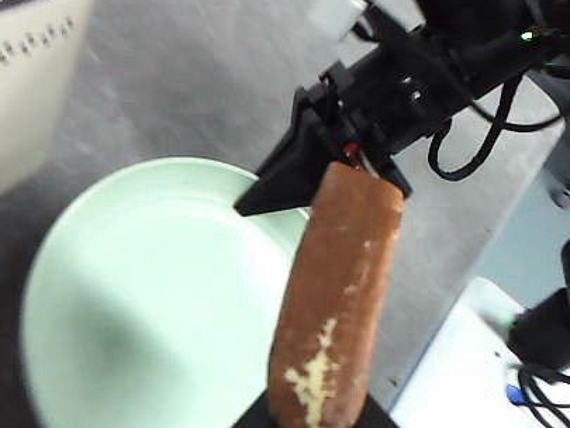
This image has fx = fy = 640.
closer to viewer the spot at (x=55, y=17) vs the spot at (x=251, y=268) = the spot at (x=55, y=17)
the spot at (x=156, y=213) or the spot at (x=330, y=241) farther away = the spot at (x=156, y=213)
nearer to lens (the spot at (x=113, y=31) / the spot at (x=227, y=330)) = the spot at (x=227, y=330)
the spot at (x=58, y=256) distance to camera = 37.3 cm
